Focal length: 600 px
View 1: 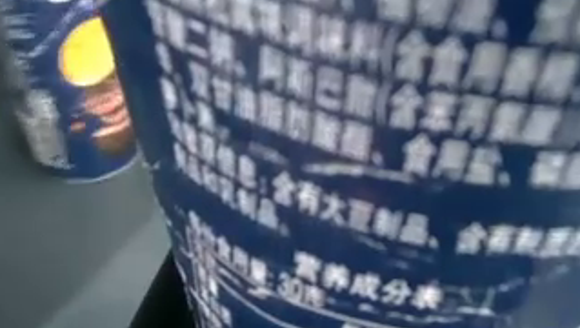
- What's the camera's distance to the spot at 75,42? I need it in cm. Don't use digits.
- twenty-nine centimetres
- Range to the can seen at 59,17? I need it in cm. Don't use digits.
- twenty-eight centimetres
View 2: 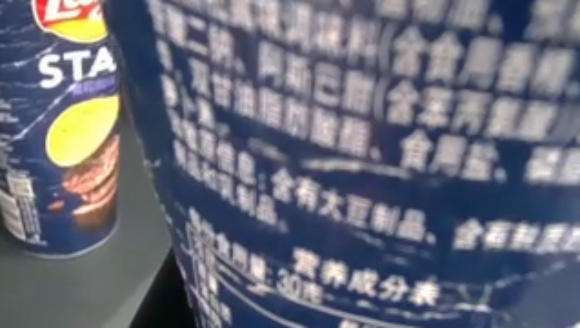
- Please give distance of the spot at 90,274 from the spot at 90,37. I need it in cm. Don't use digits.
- fourteen centimetres
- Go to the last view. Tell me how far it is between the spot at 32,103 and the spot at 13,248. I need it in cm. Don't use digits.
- eleven centimetres
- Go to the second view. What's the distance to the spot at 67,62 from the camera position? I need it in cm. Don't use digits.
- twenty-seven centimetres
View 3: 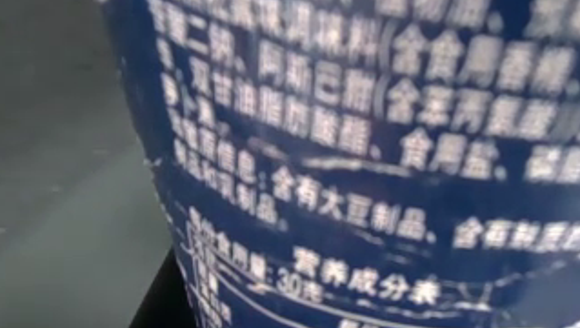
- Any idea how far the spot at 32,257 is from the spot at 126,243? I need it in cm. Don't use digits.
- six centimetres
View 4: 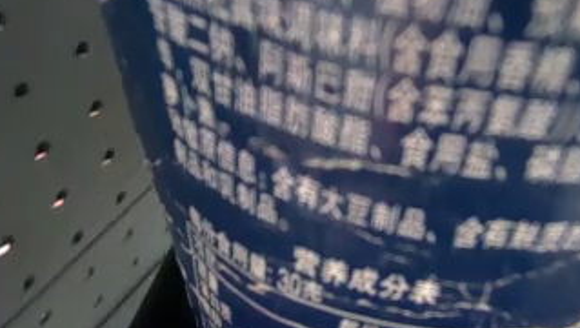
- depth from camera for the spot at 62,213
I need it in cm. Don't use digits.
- twenty-two centimetres
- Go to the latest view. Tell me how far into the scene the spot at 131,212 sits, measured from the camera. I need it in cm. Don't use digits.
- twenty-six centimetres
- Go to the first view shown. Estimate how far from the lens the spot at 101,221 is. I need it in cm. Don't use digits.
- thirty-four centimetres
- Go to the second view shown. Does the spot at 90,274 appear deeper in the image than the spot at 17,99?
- yes
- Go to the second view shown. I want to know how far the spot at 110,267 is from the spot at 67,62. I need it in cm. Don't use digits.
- thirteen centimetres
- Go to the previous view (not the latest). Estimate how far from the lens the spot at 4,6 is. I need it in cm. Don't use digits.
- thirty-four centimetres
